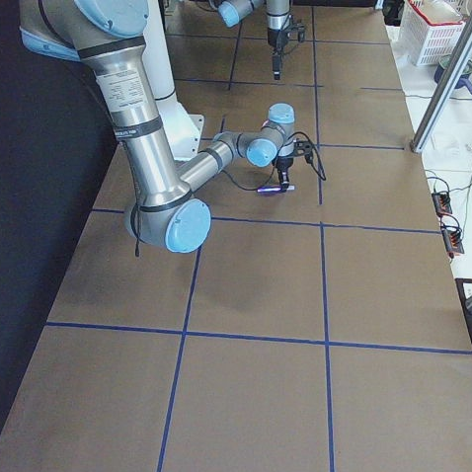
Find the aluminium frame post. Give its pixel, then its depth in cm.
(444, 96), 122.4 cm
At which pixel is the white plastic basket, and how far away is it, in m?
(431, 31), 1.795 m
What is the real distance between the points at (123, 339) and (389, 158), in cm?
114.2
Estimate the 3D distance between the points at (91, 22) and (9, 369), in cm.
98.0
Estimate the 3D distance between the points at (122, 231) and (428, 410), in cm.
102.8
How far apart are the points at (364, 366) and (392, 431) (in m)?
0.156
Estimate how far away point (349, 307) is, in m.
1.067
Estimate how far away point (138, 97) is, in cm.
64.6
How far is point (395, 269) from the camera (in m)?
1.144
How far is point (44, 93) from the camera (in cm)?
107.5
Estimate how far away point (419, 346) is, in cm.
100.4
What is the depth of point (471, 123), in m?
1.702
